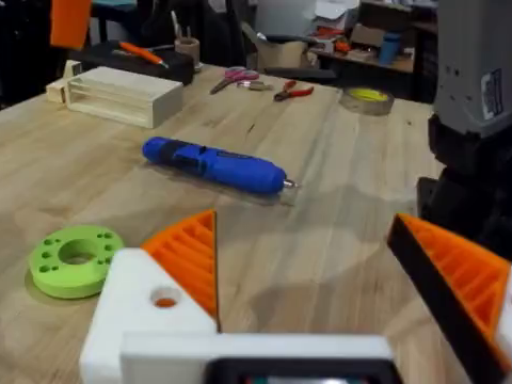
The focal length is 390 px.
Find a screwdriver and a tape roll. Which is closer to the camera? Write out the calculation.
Screwdriver: pixel (241, 171), depth ≈ 49.7 cm
Tape roll: pixel (369, 101), depth ≈ 78.3 cm
Compare the depths: 49.7 < 78.3
Answer: screwdriver
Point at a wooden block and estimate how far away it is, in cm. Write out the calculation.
Location: (129, 97)
Endpoints: (67, 84), (180, 108)
Size in pixels = √((180 - 67)² + (108 - 84)²) = 116 px
Physical size ≈ 21.1 cm
Distance from the camera = focal length · physical size / size in pixels = 390 · 21.1 / 116 = 70.9 cm
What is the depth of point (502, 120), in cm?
36.7
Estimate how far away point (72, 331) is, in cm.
32.5
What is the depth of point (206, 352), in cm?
10.0
